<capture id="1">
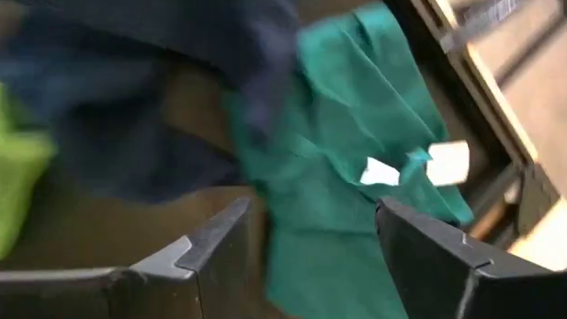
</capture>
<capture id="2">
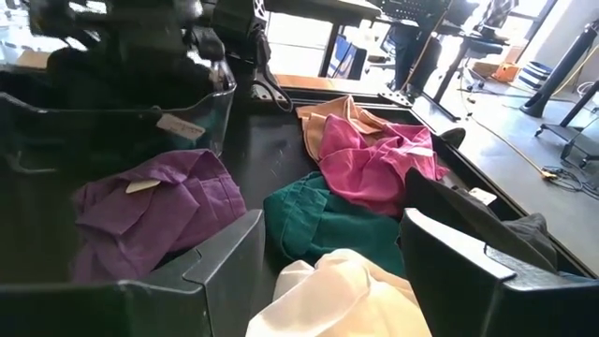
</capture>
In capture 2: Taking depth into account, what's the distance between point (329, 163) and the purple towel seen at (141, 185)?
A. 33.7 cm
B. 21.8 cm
B
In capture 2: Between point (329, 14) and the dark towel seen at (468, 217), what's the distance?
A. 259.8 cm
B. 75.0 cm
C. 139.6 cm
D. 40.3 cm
B
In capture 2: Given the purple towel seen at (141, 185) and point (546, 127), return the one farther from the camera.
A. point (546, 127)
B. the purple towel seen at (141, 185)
A
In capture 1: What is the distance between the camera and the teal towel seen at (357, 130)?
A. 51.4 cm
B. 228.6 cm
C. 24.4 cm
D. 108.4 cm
C
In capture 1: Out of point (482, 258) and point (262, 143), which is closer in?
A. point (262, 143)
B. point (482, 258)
B
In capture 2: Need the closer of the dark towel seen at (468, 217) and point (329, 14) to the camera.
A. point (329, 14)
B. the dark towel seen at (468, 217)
B
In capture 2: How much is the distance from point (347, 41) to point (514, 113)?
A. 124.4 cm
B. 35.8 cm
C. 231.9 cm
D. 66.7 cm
C
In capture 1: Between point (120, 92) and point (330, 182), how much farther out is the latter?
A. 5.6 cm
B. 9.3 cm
A
